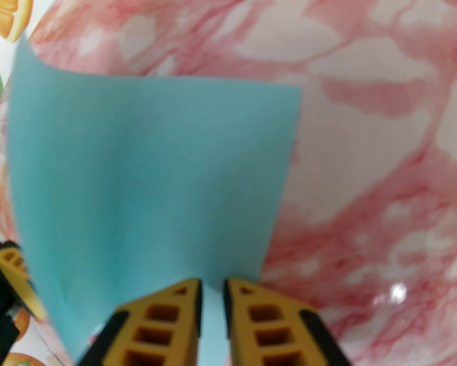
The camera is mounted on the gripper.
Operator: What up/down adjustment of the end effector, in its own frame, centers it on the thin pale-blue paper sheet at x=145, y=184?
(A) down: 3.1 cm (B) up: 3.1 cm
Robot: B
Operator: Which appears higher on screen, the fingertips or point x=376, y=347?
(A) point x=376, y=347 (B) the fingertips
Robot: B
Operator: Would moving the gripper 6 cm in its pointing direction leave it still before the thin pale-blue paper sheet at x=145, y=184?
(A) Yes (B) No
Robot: B
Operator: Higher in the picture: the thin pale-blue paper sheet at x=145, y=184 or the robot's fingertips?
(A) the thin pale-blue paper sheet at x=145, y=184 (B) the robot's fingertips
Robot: A
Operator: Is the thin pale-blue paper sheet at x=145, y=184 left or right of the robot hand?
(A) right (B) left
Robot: B
